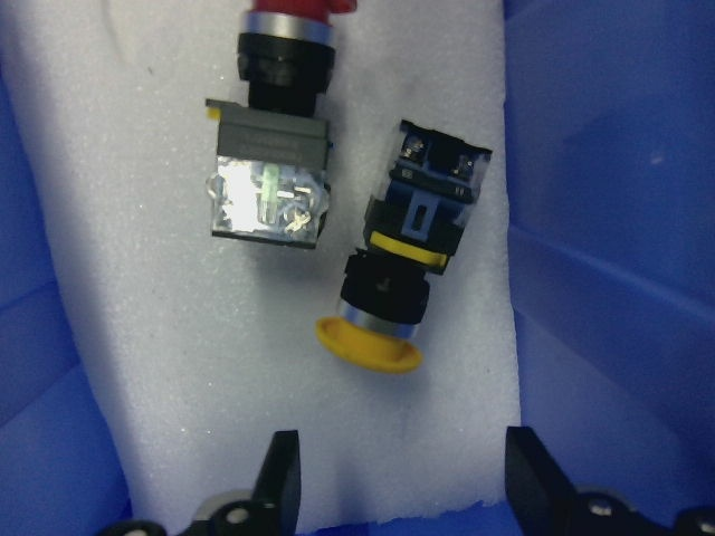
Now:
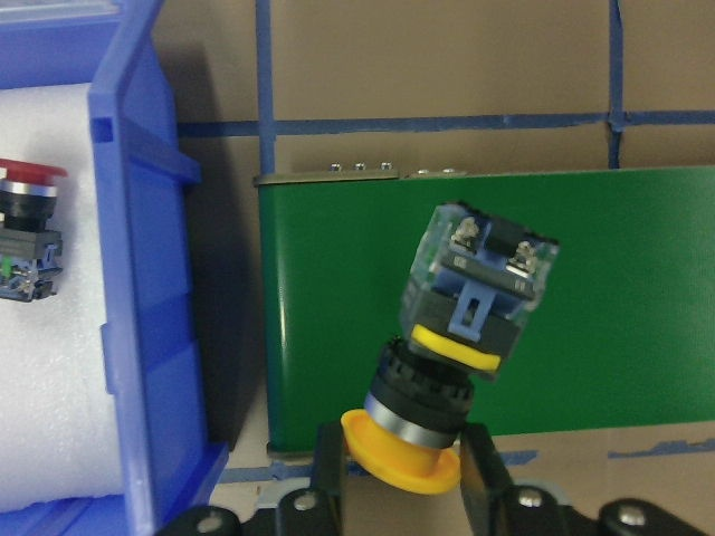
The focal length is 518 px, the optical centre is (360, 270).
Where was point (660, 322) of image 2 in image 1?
out of view
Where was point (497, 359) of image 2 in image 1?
moved
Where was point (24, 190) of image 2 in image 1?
[294, 31]
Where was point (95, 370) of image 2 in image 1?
hidden
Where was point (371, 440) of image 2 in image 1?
moved
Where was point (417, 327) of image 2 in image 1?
moved
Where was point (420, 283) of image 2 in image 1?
moved
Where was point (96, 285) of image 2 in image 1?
hidden
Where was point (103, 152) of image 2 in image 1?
out of view
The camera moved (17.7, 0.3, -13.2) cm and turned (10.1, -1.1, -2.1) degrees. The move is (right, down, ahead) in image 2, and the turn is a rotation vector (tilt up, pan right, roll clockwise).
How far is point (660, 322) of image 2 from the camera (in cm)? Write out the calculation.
In image 1: out of view, so can't triangulate
Estimated depth ≈ 30.0 cm
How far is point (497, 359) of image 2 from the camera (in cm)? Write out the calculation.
In image 1: it moved, so can't triangulate
Estimated depth ≈ 14.9 cm
